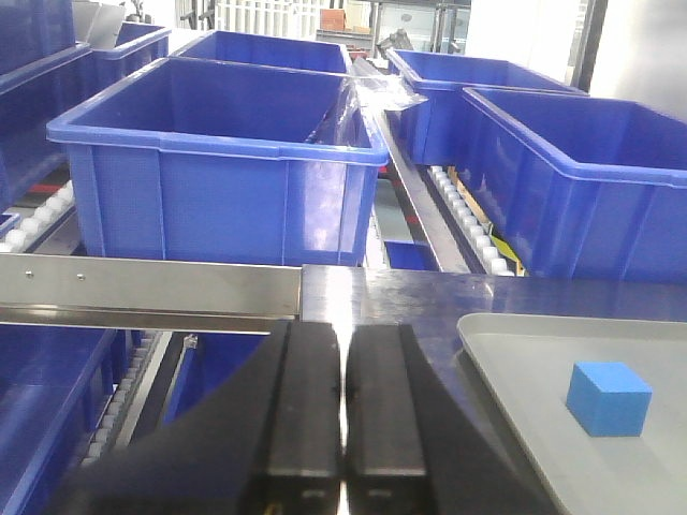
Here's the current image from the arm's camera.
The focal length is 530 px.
[request] Under 20 cm from the camera, the surface at (438, 382)?
[reply] yes
[request] Tell me the distance from the viewpoint to the surface at (146, 255). Use cm. Use a full sentence.
[reply] The z-distance from the camera to the surface at (146, 255) is 60.6 cm.
[request] How far is the surface at (227, 479) from where the picture was taken? Use cm. Use a full sentence.
[reply] Looking through the camera, the surface at (227, 479) is about 6.3 cm away.
[request] I need to know which of the surface at (637, 72) and the surface at (559, 338) is farther from the camera. Use a full sentence.
[reply] Seen from the camera, of the surface at (637, 72) and the surface at (559, 338) the further one is the surface at (637, 72).
[request] How far is the surface at (22, 165) from the surface at (146, 255)? Use cm. Use a full sentence.
[reply] The surface at (22, 165) and the surface at (146, 255) are 29.0 cm apart.
[request] From where this photo was taken, how far away is the surface at (649, 245)? Use cm. Use a full sentence.
[reply] From the lens, the surface at (649, 245) is about 62.8 cm away.
[request] Checking: how far is the surface at (22, 165) from my camera right now? Use cm. Use a full sentence.
[reply] The distance from the camera to the surface at (22, 165) is 74.9 cm.
[request] Straight-line distance, the surface at (438, 382) to the surface at (649, 245)? Use cm. Use a full sentence.
[reply] In the real scene, the surface at (438, 382) and the surface at (649, 245) are separated by 63.5 cm, point to point.
